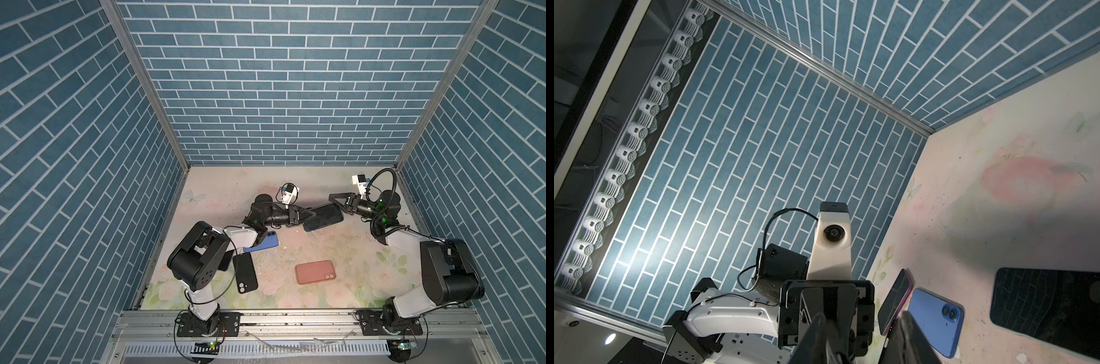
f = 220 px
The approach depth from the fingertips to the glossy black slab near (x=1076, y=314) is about 75 millimeters.
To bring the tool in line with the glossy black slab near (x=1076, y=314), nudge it right.
